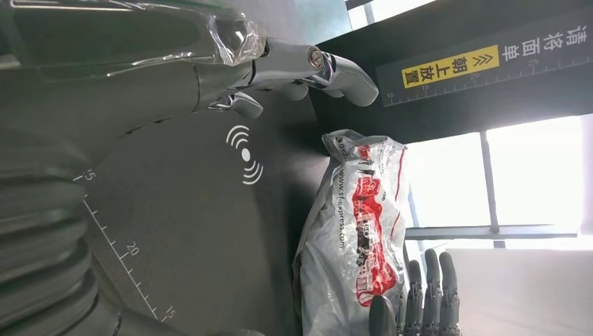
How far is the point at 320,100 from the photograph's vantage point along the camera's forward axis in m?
0.389
